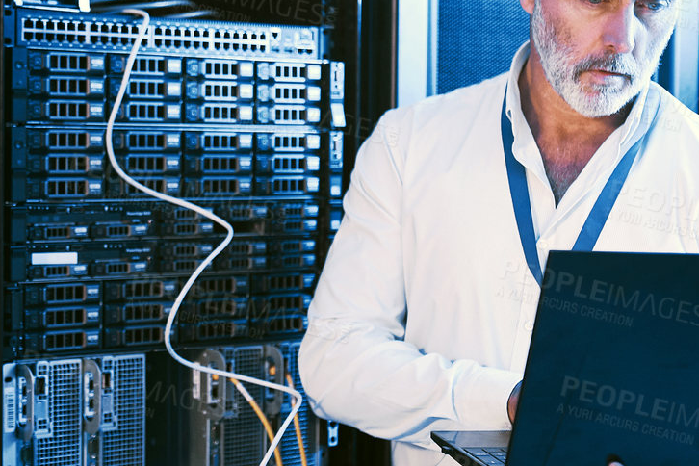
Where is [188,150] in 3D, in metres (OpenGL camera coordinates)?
(-0.24, 0.12, -1.64)

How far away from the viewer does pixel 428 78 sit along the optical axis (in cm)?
183

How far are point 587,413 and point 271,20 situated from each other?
100 cm

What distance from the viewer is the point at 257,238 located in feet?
5.64

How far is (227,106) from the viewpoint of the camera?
1.68 m

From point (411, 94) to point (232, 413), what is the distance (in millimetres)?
569

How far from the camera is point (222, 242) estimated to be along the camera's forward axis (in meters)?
1.66

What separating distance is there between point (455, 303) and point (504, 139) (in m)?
0.23

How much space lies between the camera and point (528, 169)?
5.02ft

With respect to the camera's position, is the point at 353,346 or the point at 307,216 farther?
the point at 307,216

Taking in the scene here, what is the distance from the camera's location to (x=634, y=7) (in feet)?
4.91

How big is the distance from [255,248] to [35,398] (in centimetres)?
41

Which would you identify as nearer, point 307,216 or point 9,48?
point 9,48

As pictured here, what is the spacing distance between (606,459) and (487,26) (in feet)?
3.11

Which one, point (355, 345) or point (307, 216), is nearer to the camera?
point (355, 345)

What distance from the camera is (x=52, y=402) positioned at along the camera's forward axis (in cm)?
151

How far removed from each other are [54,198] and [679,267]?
2.71 ft

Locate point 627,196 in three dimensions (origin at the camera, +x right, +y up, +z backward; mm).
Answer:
(351, 47, -1516)

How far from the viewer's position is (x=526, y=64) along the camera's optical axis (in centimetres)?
162

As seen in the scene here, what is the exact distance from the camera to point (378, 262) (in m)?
1.55

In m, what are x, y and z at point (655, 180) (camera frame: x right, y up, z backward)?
(0.39, 0.07, -1.52)
